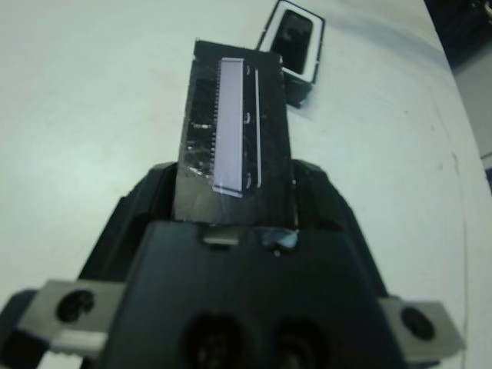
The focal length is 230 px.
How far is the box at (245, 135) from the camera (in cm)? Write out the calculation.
True span: about 4.7 cm
Endpoints: (183, 130), (288, 139)
Span in the image = sqrt((288 - 183)^2 + (139 - 130)^2) = 105 px
Distance = focal length * true span / span in the image = 230 * 4.7 / 105 = 10.3 cm
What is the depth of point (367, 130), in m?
0.203
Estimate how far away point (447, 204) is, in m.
0.193
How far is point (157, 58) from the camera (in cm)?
17.5
